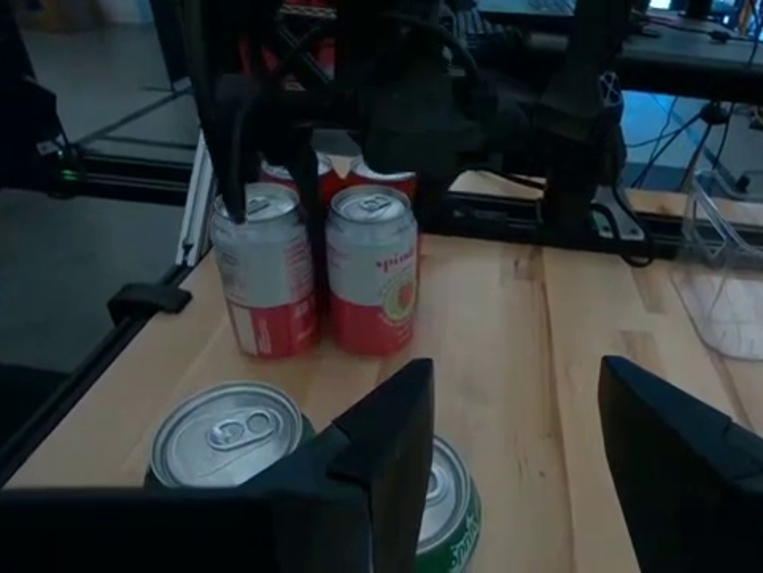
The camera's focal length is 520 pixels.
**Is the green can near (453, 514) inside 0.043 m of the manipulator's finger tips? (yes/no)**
No.

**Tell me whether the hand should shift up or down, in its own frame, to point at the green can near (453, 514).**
Down.

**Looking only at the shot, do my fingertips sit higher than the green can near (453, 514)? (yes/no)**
Yes.

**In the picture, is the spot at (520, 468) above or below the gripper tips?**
Below.

